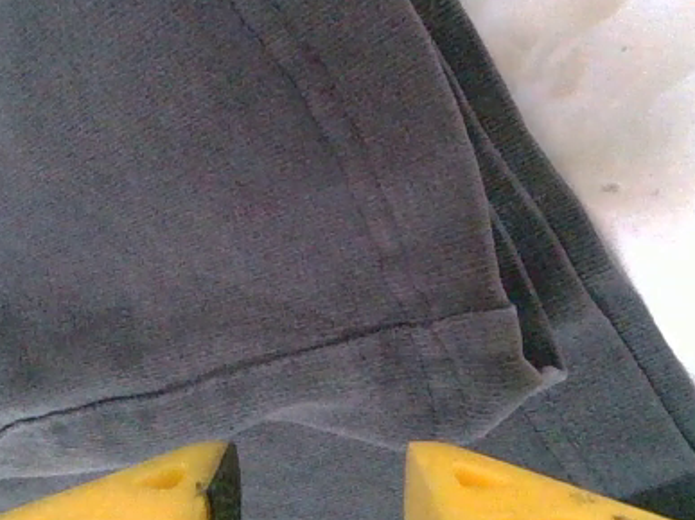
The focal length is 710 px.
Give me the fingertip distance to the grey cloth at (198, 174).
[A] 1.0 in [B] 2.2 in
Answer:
[B]
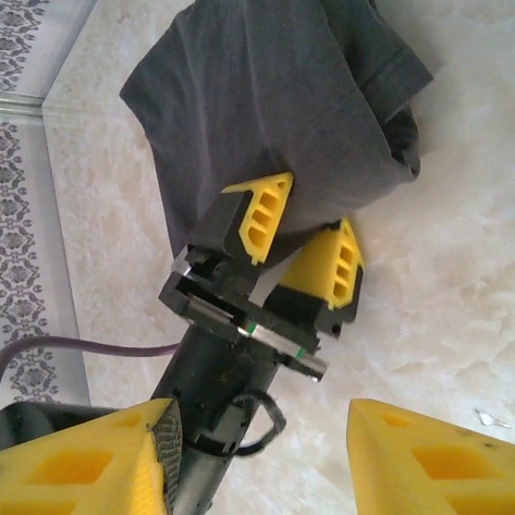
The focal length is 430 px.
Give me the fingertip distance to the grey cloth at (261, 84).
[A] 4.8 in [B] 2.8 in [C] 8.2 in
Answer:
[C]
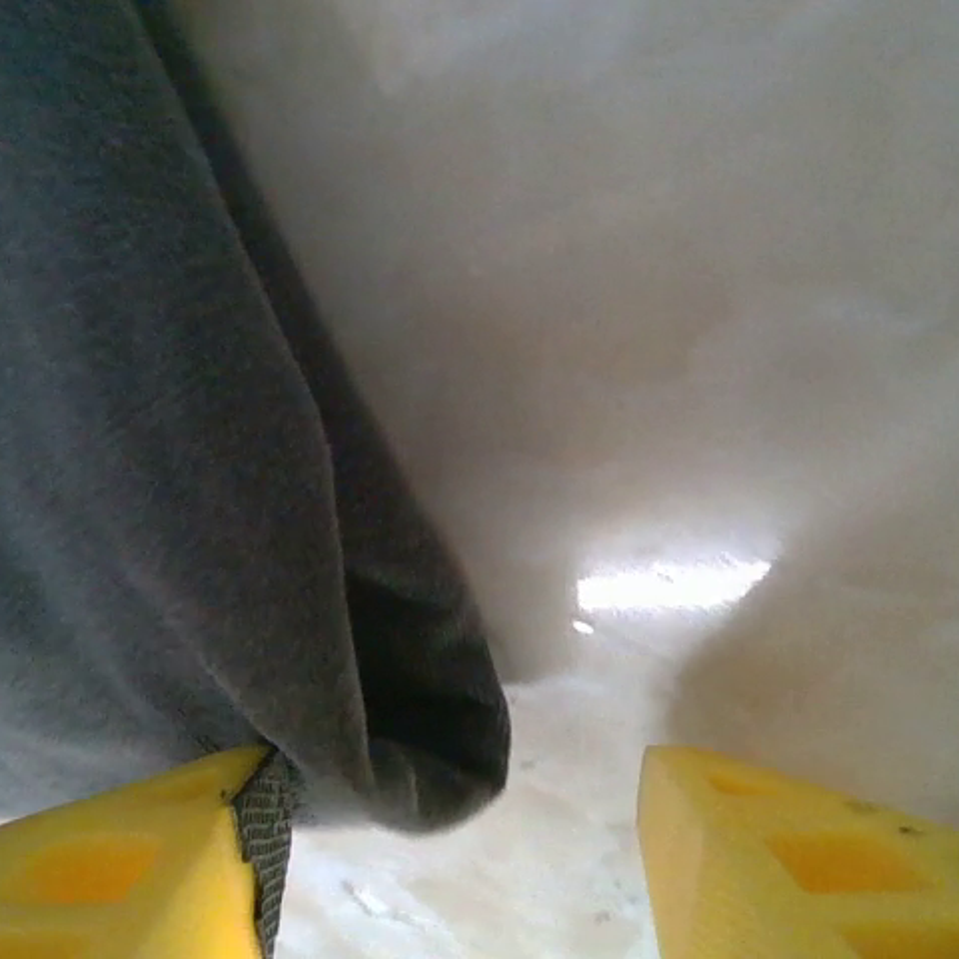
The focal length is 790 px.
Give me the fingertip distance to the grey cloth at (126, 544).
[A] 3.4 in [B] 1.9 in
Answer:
[B]
